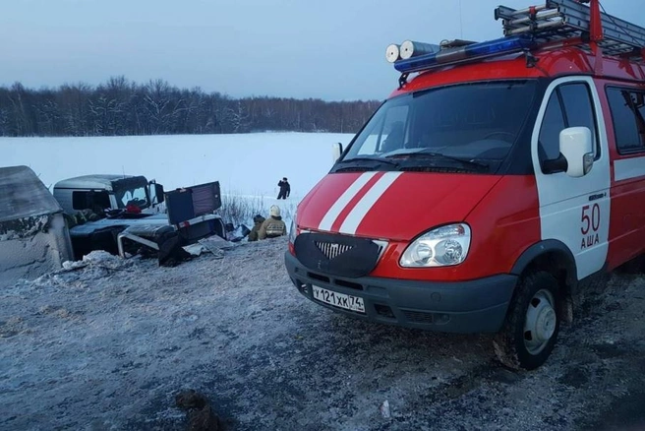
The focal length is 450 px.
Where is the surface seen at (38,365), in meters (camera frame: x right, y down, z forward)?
(-2.43, 1.28, 3.89)

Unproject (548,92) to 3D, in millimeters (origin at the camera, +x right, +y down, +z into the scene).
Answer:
(1728, -945, 3475)

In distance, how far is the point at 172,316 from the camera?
16.0 ft

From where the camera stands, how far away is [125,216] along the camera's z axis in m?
10.2

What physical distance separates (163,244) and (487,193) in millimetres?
5860

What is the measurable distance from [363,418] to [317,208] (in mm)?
1561

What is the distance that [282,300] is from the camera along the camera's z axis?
5.14m

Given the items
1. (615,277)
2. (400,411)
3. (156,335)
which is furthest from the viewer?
(615,277)

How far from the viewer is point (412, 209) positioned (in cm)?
305

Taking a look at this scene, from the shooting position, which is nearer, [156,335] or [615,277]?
[156,335]

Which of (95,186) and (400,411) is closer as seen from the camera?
(400,411)

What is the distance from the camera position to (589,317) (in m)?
4.31

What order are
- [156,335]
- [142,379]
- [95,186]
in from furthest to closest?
[95,186] → [156,335] → [142,379]

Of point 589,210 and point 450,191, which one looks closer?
point 450,191

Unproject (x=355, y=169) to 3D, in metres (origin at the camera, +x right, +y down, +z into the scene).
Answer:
(0.28, -0.39, 3.86)

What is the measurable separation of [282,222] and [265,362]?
6517 mm

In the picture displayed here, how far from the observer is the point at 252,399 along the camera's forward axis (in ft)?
10.4

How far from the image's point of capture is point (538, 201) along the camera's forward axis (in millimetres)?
3172

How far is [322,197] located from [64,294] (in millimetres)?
4275

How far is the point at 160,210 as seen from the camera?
13.1 metres

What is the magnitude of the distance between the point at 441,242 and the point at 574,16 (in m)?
2.44

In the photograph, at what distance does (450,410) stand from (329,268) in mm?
1227

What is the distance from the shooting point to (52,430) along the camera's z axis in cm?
292
